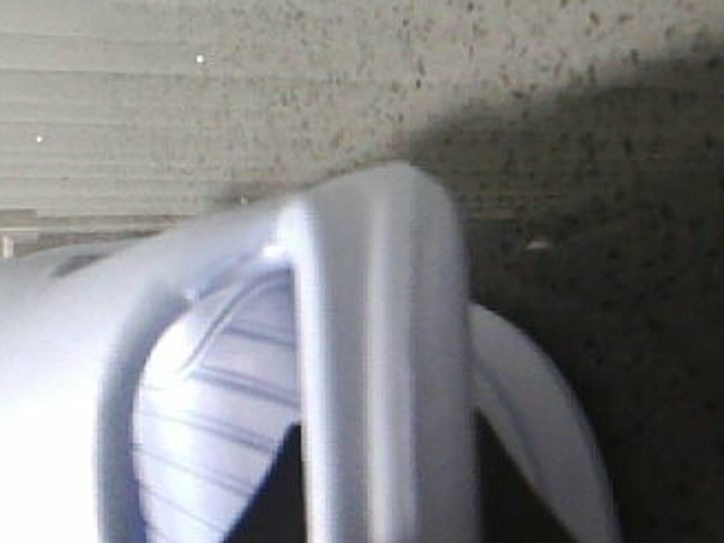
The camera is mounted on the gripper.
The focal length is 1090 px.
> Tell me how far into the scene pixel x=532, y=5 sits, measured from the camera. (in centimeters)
Estimated at 17 centimeters.
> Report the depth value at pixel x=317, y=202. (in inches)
4 inches.
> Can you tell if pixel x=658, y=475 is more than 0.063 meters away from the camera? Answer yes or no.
yes
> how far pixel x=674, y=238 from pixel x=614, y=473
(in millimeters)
Roughly 36 millimeters in a straight line.
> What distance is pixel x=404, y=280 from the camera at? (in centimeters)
Estimated at 9 centimeters.
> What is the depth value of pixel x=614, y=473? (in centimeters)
I'd say 16 centimeters.
